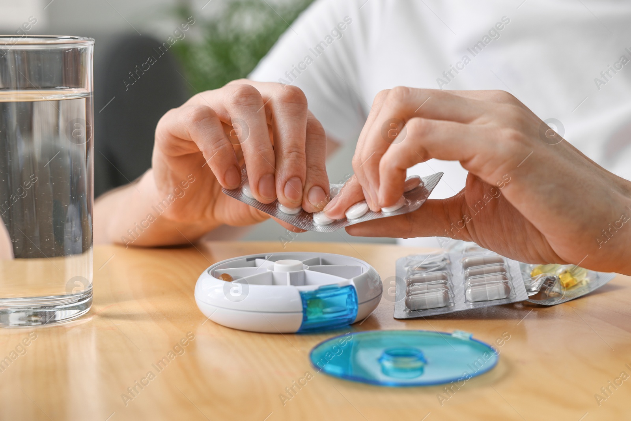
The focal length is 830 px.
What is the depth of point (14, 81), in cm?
39.3
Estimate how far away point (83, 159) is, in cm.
41.7
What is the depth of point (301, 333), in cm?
39.6
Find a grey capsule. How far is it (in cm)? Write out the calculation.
Pixel: (428, 300)
Edges: (405, 304), (448, 296)
Size in pixels = √((448 - 405)² + (304 - 296)²) = 44 px
Physical size ≈ 2.2 cm
Distance from the camera = focal length × physical size / size in pixels = 830 × 2.2 / 44 = 41.5 cm
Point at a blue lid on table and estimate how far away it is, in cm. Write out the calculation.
Pixel: (404, 356)
Edges: (310, 356), (497, 356)
Size in pixels = 497 - 310 = 187 px
Physical size ≈ 8.0 cm
Distance from the camera = focal length × physical size / size in pixels = 830 × 8.0 / 187 = 35.5 cm
